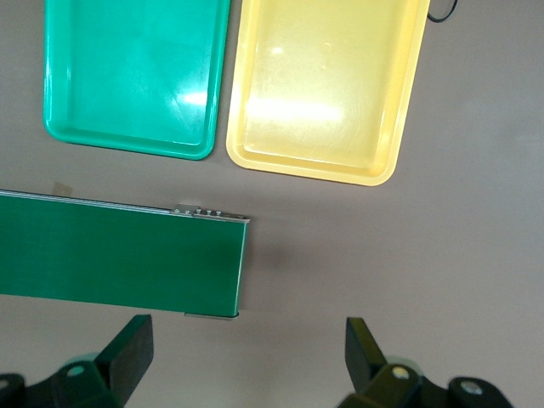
what depth is point (471, 371) at
Measure in millimetres. Leave out the unit. 619
Length of the straight line joining point (300, 247) and point (34, 350) (millimetres)? Leave out the unit. 505
Give an estimate of the distance between point (94, 110) and point (471, 371). Measure in millimetres. Leave out the unit. 808
Roughly how far is point (209, 364) from point (294, 233) in the actual scene (millimetres)? Leave out the unit. 289
Depth estimate for point (34, 350), please. Measure in millimetres. Leave out the unit. 577
How far does the camera sit from point (300, 247) (millimetres)? Leave out the unit. 561
